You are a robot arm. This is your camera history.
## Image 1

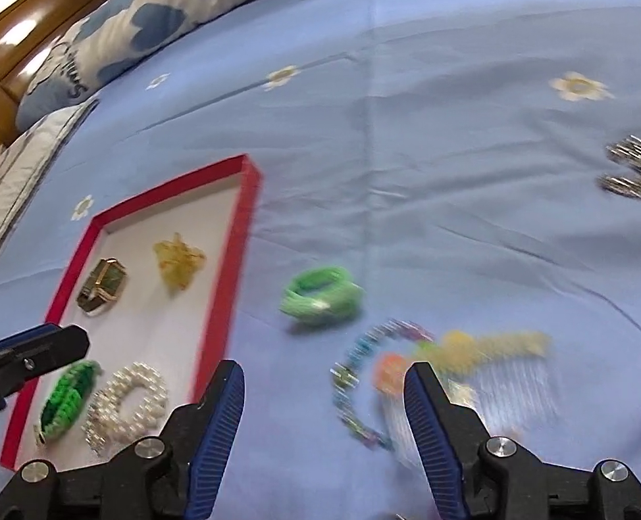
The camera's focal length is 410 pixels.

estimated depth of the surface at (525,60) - 30.2 cm
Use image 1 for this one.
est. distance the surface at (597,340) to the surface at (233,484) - 20.1 cm
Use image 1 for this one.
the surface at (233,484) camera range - 19.1 cm
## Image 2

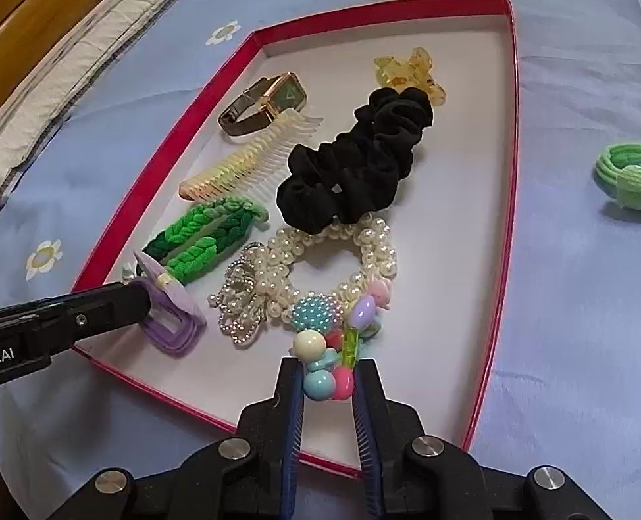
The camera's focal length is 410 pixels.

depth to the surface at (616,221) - 13.5 cm
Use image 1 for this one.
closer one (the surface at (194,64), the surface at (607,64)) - the surface at (607,64)
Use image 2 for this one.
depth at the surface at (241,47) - 29.9 cm
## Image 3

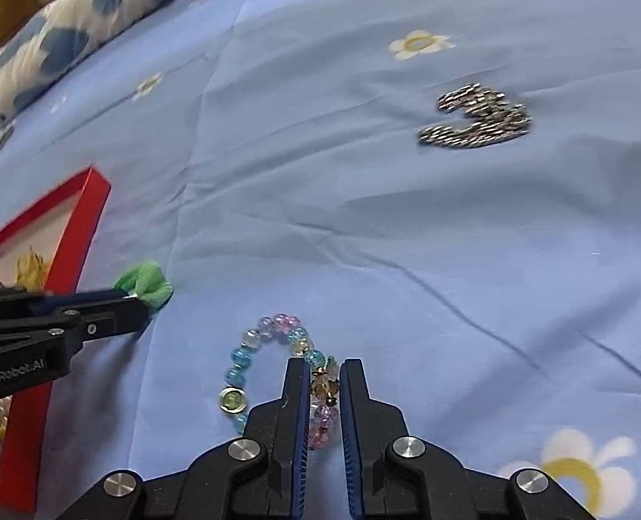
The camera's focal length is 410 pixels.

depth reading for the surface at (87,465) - 16.6 cm
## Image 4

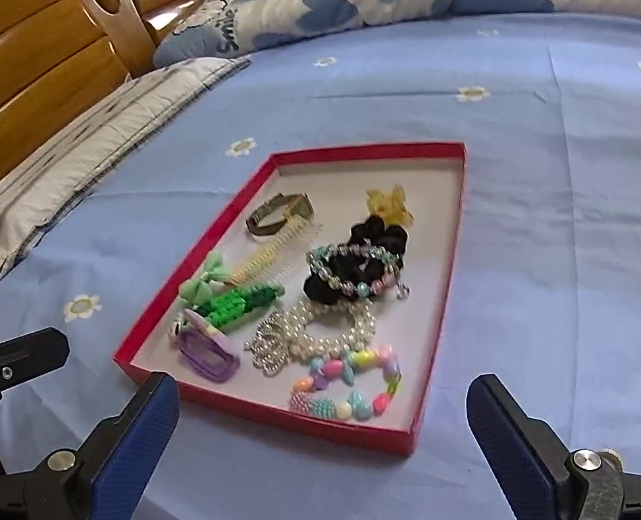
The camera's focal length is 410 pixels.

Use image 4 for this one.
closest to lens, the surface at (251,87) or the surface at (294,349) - the surface at (294,349)
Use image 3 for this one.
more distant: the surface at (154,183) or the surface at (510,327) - the surface at (154,183)
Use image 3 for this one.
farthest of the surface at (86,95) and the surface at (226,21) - the surface at (86,95)
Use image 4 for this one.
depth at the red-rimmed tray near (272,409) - 19.8 cm
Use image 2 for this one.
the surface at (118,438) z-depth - 16.8 cm
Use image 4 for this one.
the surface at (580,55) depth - 49.5 cm
